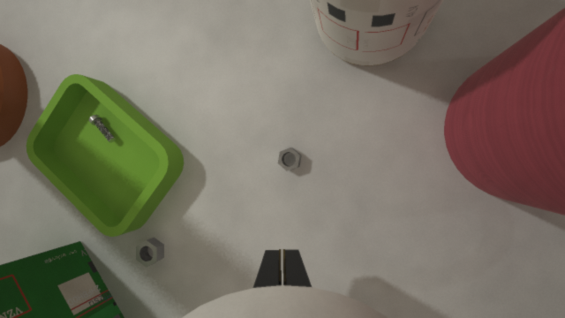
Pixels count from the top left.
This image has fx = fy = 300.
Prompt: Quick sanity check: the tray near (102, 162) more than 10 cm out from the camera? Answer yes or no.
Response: yes

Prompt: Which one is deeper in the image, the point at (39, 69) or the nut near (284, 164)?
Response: The point at (39, 69), it's more distant.

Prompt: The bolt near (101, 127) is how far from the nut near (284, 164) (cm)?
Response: Around 13.4 cm.

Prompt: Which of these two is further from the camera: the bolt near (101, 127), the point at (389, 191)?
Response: The bolt near (101, 127) is the more distant one.

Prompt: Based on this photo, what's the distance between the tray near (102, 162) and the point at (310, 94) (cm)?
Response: I get 15.7 cm.

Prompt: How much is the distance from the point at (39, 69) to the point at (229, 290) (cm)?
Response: It comes to 22.4 cm.

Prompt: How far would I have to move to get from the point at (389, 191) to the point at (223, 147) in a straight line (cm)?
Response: Looks like 10.9 cm.

